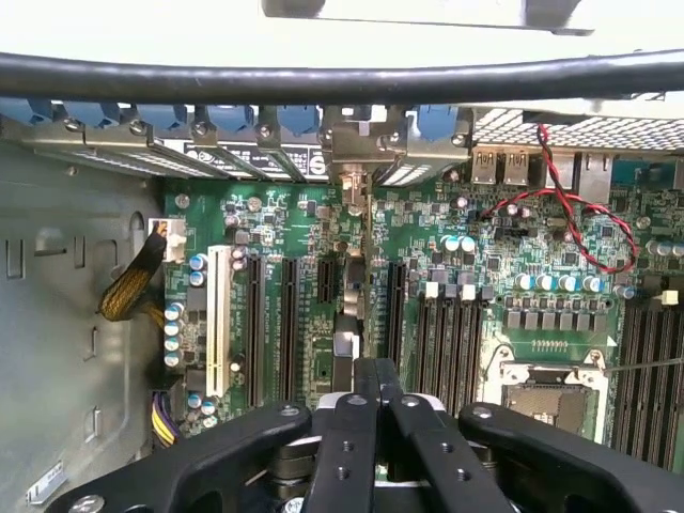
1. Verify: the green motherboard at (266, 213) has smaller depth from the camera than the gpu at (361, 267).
No.
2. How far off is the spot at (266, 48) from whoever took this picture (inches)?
3 in.
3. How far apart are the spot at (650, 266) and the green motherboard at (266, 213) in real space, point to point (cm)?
23 cm.
